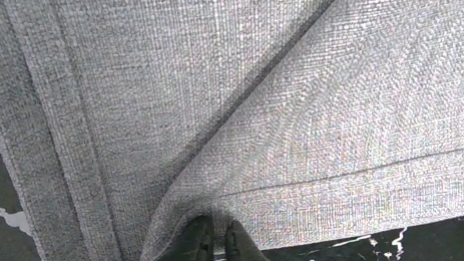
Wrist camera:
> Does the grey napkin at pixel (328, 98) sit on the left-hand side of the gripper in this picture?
no
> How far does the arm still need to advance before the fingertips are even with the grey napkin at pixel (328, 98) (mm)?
16 mm from the fingertips.
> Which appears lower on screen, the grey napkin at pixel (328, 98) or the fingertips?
The fingertips are lower in the photo.
